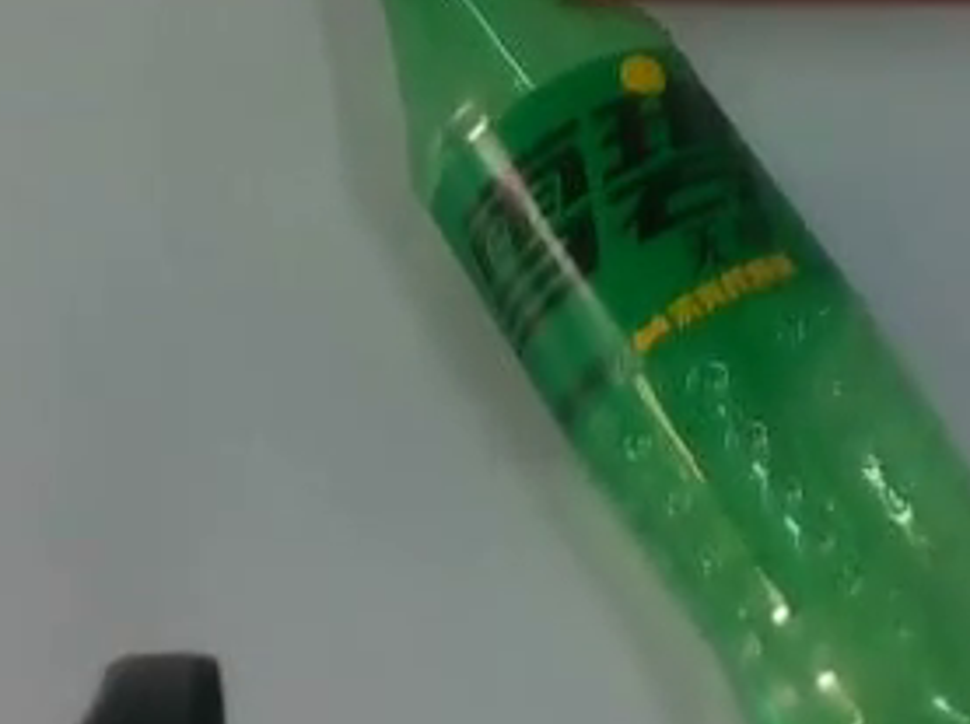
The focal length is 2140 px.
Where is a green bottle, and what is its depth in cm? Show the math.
Location: (922, 673)
Endpoints: (556, 420), (819, 245)
Size in the image = sqrt((819 - 556)**2 + (420 - 245)**2) = 316 px
Real size ~ 6.0 cm
Depth = focal length * real size / size in the image = 2140 * 6.0 / 316 = 40.6 cm
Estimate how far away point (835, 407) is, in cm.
39.2
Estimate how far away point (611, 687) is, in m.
0.419
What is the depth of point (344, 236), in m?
0.465
